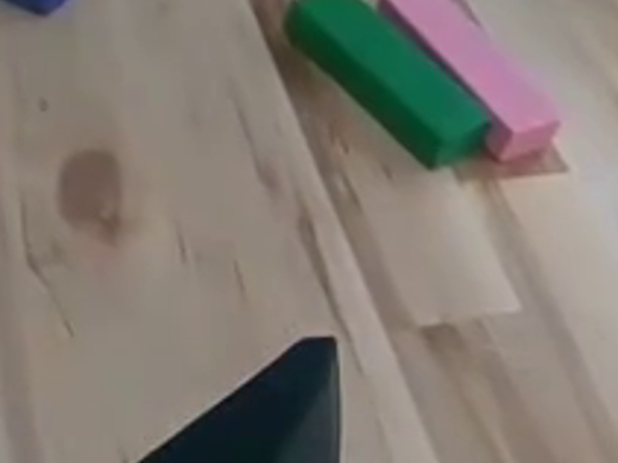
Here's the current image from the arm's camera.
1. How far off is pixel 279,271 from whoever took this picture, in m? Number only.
0.260
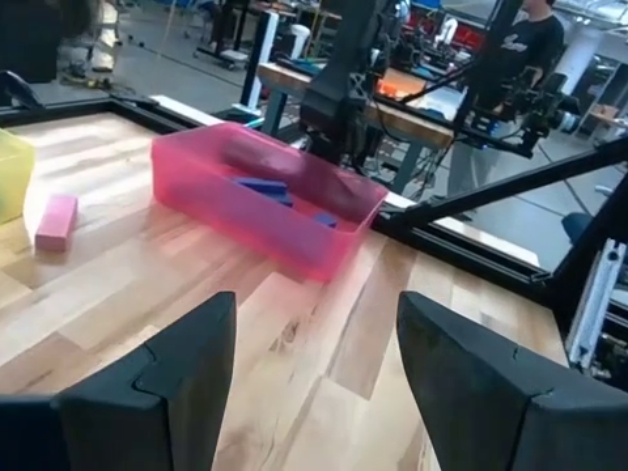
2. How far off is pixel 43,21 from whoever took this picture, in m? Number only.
3.055
